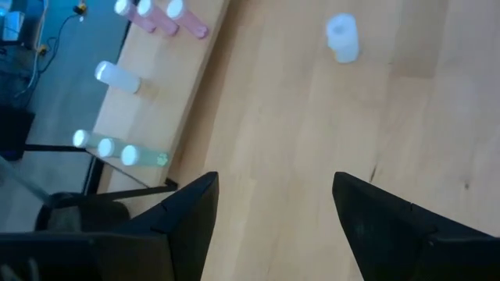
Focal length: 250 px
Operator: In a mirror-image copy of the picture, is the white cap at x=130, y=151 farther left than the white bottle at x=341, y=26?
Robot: no
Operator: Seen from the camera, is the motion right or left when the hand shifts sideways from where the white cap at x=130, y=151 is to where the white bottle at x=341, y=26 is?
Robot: right
